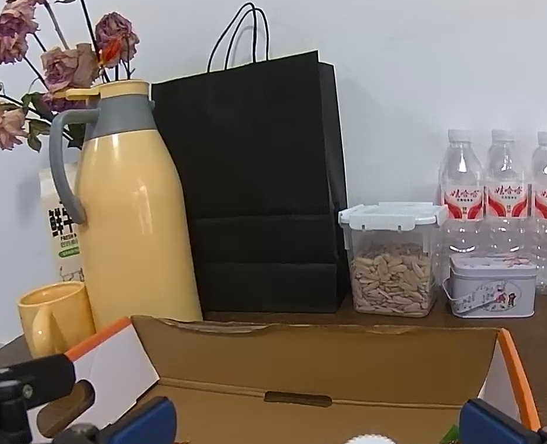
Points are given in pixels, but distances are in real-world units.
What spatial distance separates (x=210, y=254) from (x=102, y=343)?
0.867 feet

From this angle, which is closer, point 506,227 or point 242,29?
point 506,227

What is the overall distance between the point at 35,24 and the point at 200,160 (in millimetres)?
323

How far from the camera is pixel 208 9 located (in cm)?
65.7

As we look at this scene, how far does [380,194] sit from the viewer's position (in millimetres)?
627

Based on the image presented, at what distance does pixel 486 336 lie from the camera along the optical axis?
0.929 feet

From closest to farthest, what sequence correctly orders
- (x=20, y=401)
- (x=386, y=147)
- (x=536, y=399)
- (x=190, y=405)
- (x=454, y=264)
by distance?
1. (x=20, y=401)
2. (x=536, y=399)
3. (x=190, y=405)
4. (x=454, y=264)
5. (x=386, y=147)

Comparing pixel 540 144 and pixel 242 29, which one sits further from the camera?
pixel 242 29

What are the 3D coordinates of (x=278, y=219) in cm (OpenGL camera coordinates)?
(0.6, 0.4, -55.9)

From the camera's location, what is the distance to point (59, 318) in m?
0.467

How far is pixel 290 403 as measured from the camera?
34.4 cm

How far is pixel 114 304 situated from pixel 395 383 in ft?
1.083

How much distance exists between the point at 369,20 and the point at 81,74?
15.94 inches

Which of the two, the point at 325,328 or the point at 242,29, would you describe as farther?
the point at 242,29

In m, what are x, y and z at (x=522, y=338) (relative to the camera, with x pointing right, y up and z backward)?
(0.270, -0.119, -0.407)

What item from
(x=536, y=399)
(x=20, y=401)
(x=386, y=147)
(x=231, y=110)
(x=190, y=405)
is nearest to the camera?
(x=20, y=401)

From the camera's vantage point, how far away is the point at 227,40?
2.147 ft

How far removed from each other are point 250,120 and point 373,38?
0.221m

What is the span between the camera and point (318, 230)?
0.542m

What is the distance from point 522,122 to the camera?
1.775 ft

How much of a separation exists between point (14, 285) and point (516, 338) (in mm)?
1021

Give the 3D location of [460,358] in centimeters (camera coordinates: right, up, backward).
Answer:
(13.9, -9.9, -29.3)

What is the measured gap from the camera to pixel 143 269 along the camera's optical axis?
0.482m
